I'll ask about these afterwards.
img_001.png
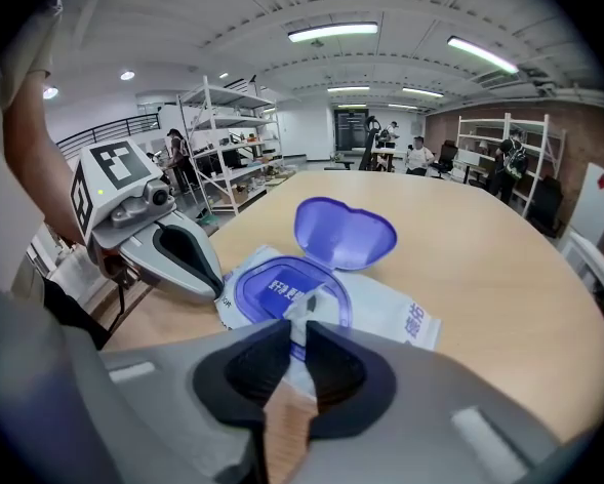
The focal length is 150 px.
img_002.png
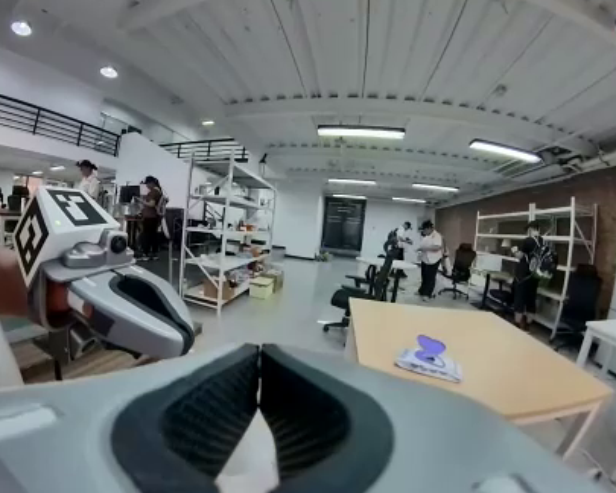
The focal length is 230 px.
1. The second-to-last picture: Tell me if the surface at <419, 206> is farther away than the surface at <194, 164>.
No.
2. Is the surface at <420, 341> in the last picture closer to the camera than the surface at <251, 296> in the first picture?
No.
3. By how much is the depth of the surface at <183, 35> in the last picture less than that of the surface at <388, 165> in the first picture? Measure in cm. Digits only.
112.1
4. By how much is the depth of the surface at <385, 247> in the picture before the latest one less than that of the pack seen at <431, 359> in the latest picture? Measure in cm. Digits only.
58.6
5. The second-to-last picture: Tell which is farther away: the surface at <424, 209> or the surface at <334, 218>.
surface at <424, 209>
